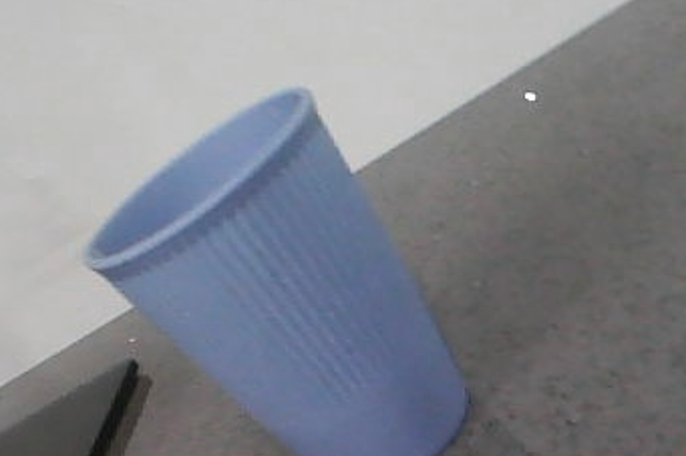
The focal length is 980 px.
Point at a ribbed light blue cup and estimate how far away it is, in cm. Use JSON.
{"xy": [252, 248], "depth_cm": 25.6}
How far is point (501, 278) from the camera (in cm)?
36.6
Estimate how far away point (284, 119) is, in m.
0.303
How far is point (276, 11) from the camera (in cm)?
54.7
